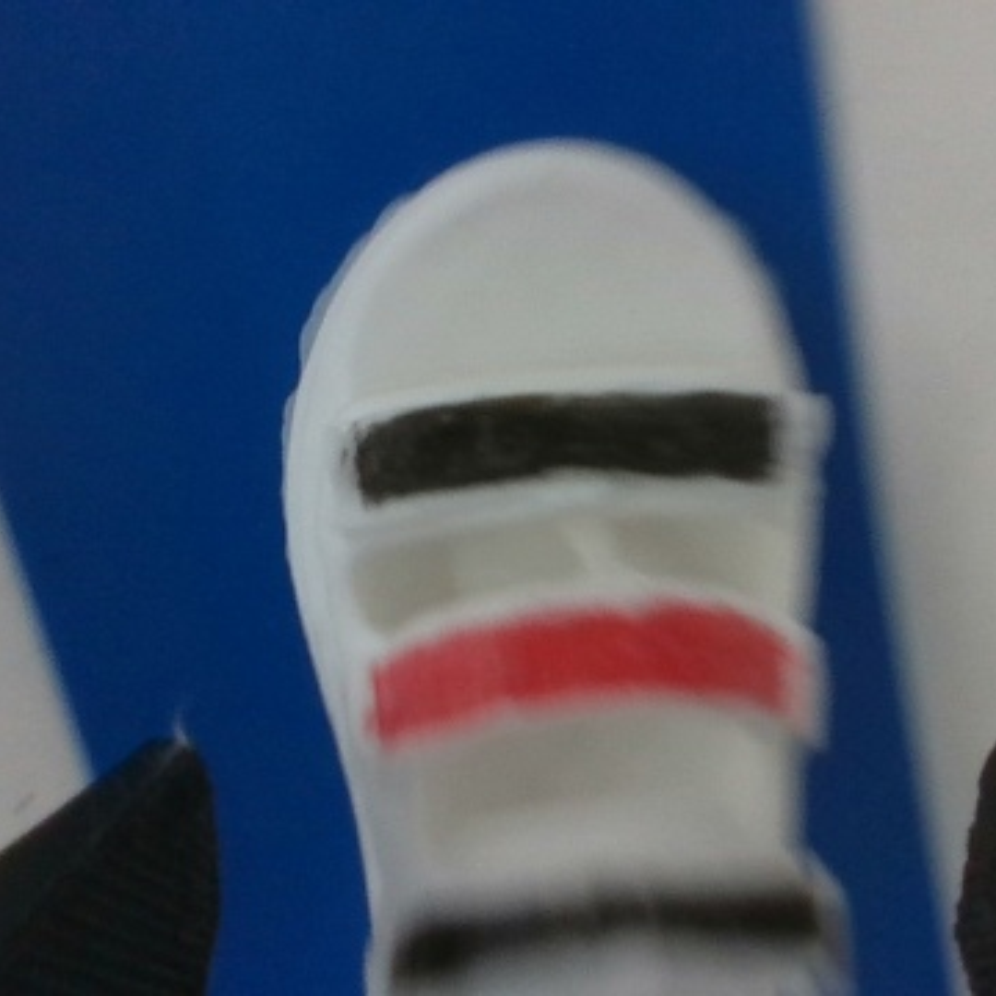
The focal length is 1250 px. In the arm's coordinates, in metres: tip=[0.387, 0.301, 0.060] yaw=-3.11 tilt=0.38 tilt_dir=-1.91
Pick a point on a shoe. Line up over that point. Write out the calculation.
Shoe: at (571, 665)
Where the gripper would land: (587, 841)
Gap right in the picture ≈ -0.001 m
Gap up in the picture ≈ 0.017 m
Picture right, in the arm's axes = (cos(yaw), sin(yaw)) = (cos(-3.11), sin(-3.11)) = (-1.000, -0.032)
Picture up, in the arm's axes = (-sin(yaw), cos(yaw)) = (0.032, -1.000)
Move = gap right · picture right + gap up · picture up = -0.001 · (-1.000, -0.032) + 0.017 · (0.032, -1.000) = (0.002, -0.017) m
Target = tip + move = (0.387, 0.301) + (0.002, -0.017) = (0.389, 0.284) m
Length of the move = √(0.002² + (-0.017)²) = 0.017 m
Lined up before moving (within 0.02 m)? 0.017 < 0.02, so yes
